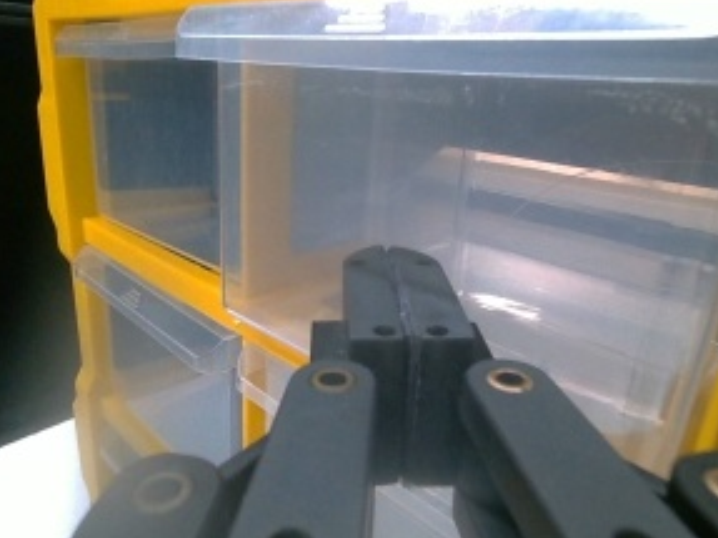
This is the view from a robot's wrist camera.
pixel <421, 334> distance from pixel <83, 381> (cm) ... 25
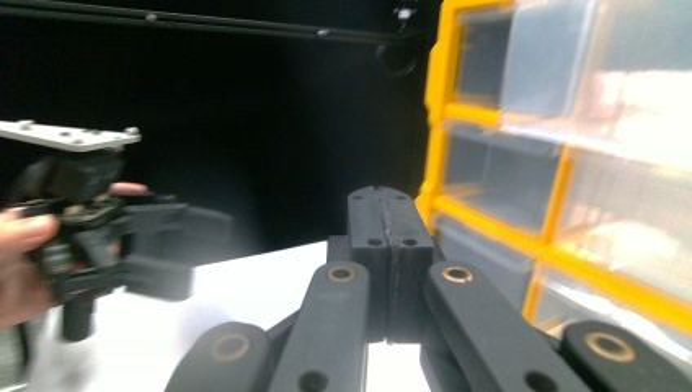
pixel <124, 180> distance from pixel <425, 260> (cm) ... 119
